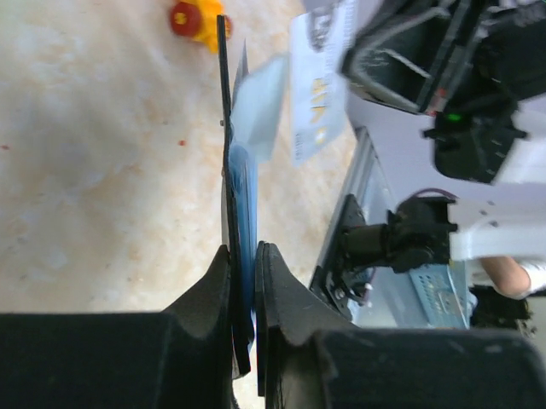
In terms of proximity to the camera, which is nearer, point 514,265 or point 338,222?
point 338,222

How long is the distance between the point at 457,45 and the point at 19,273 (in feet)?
1.011

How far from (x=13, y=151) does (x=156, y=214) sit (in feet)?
0.340

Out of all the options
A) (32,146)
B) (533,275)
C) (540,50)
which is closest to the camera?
(32,146)

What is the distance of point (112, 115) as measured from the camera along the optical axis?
0.831 ft

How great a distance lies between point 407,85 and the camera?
256mm

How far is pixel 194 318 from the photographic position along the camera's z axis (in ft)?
0.257

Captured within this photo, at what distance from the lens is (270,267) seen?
0.392ft

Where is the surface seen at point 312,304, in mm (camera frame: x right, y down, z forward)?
(10, 25, 91)

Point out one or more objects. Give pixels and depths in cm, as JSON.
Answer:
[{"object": "card", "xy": [317, 102], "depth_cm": 21.3}]

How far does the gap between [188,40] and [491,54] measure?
260mm

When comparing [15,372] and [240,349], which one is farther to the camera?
[240,349]

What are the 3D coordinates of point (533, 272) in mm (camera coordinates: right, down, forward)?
(893, 233, 1308)

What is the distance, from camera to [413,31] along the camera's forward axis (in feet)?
0.793

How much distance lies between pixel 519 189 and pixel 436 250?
408 mm

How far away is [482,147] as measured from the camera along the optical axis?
35.0 cm

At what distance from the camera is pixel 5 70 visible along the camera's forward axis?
0.197m

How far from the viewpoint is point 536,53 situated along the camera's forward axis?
29.6 centimetres
